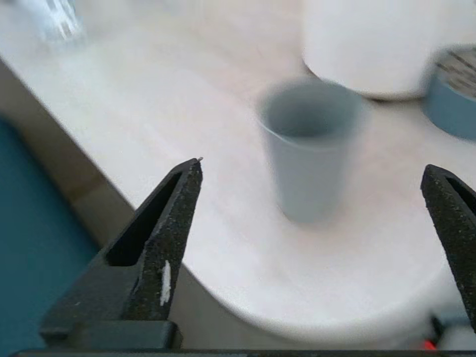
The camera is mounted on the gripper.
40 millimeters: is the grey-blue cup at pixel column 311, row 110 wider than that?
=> yep
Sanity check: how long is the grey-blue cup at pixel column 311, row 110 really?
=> A ruler laid along the grey-blue cup at pixel column 311, row 110 would read about 124 millimeters.
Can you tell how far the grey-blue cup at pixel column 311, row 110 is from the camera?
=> As far as I can tell, the grey-blue cup at pixel column 311, row 110 is 274 millimeters from the camera.
